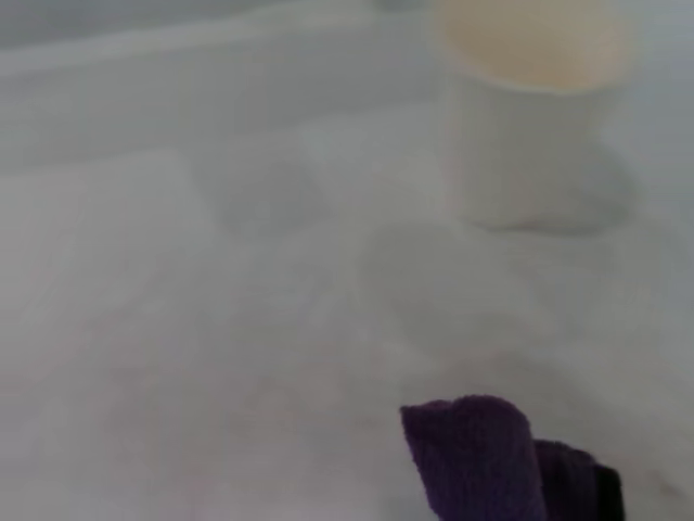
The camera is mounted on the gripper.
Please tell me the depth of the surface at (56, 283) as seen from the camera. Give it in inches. 10.6 in
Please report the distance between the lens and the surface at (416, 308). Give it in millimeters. 269 mm
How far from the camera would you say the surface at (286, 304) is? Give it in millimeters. 268 mm
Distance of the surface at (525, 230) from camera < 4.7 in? no
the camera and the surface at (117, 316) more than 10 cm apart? yes
